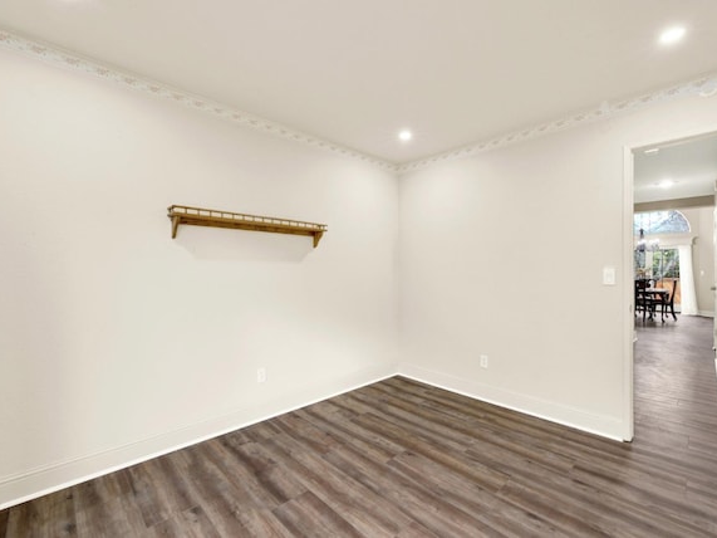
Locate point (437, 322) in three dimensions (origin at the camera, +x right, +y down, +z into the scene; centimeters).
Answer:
(89, 59, 374)

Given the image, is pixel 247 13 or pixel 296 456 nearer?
pixel 247 13

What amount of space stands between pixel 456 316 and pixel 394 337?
89cm

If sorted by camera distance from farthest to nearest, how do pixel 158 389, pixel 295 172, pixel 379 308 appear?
pixel 379 308 > pixel 295 172 > pixel 158 389

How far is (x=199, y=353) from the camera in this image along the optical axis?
2578 mm

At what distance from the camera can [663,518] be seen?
1.68 metres

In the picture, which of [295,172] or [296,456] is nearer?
[296,456]

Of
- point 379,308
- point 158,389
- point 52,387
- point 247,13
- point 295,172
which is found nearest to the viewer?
point 247,13

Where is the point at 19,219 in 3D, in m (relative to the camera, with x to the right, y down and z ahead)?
(-1.91, -0.28, 1.97)

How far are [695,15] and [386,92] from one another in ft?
5.53

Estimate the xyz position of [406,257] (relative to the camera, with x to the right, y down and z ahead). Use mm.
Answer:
(585, -144, 4070)

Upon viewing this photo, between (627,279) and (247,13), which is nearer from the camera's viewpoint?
(247,13)

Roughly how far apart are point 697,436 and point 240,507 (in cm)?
327

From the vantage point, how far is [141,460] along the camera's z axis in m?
2.31

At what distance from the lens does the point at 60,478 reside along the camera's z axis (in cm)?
206

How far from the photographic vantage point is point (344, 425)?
281 cm

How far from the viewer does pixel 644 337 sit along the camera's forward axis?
5.96m

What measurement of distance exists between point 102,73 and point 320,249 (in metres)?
2.01

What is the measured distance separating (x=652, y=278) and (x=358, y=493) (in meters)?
10.5

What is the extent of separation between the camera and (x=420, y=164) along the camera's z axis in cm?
388

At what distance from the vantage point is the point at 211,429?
8.69 ft

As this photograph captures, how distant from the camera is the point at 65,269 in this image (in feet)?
6.85

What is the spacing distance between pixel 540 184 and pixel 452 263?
1118 millimetres
